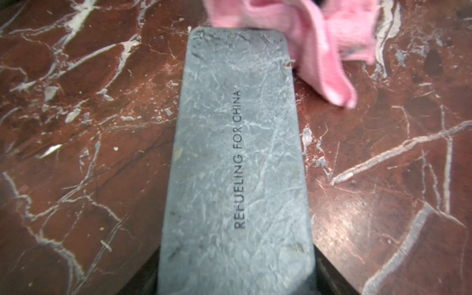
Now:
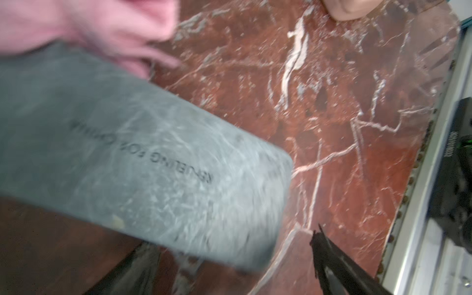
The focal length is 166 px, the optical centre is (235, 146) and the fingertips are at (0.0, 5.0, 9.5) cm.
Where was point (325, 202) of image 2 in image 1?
[468, 182]
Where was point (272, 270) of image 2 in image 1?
[401, 255]
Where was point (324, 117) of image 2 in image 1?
[441, 81]
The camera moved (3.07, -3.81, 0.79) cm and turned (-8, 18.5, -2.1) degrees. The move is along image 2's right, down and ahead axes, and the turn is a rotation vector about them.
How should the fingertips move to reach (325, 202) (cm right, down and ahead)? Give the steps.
Same point in image 1: (468, 182)
Lens distortion: small
Without the rotation = (468, 182) rotated by (8, -18.5, 2.1) degrees = (353, 157)
Disparity in y = 157 − 202 = -45 px
Pixels from centre = 157 − 146 = 11 px
Depth = (focal length × move down − pixels from centre × move ahead) ÷ disparity = (166 × (-3.81) − 11 × 0.79) ÷ (-45) = (-632.46 − 8.69) ÷ (-45) = -641.15 ÷ (-45) = 14.2 cm
Right of the camera ≈ 7.7 cm
Down from the camera ≈ 4.5 cm
From the fingertips = (right, down, depth) − fingertips = (7.7, 4.5, 14.2) − (0.0, 5.0, 9.5) = (7.7, -0.5, 4.7) cm
Between the fingers? no
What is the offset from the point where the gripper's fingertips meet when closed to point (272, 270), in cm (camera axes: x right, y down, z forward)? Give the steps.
Same point in image 1: (401, 255)
Lens distortion: small
Without the rotation = (401, 255) rotated by (8, -18.5, 2.1) degrees = (309, 210)
Disparity in y = 210 − 270 = -60 px
Pixels from centre = 210 − 146 = 64 px
Depth = (focal length × move down − pixels from centre × move ahead) ÷ disparity = (166 × (-3.81) − 64 × 0.79) ÷ (-60) = (-632.46 − 50.56) ÷ (-60) = -683.02 ÷ (-60) = 11.4 cm
Right of the camera ≈ 2.5 cm
Down from the camera ≈ 8.0 cm
From the fingertips = (right, down, depth) − fingertips = (2.5, 8.0, 11.4) − (0.0, 5.0, 9.5) = (2.5, 3.0, 1.9) cm
Between the fingers? no
